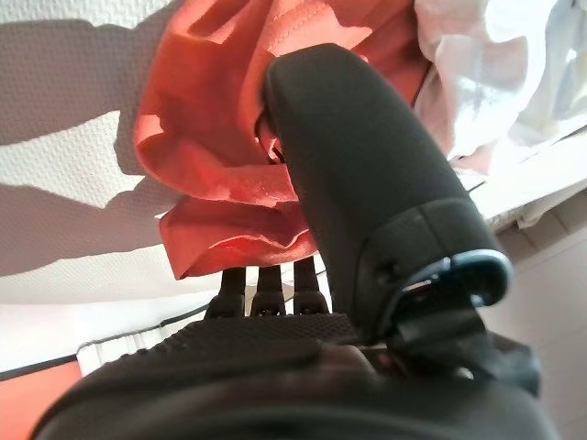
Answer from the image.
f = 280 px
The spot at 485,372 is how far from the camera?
47 mm

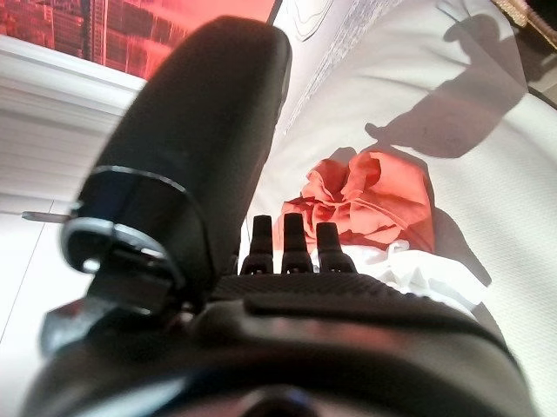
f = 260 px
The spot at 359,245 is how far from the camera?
317 mm

